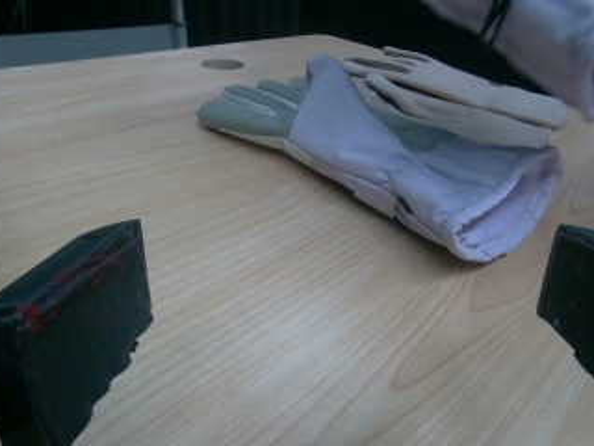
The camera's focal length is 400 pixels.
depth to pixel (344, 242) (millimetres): 209
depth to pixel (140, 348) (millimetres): 149
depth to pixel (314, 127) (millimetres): 258
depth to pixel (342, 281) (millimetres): 186
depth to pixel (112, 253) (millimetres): 73
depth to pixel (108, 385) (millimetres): 72
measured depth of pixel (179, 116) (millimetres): 334
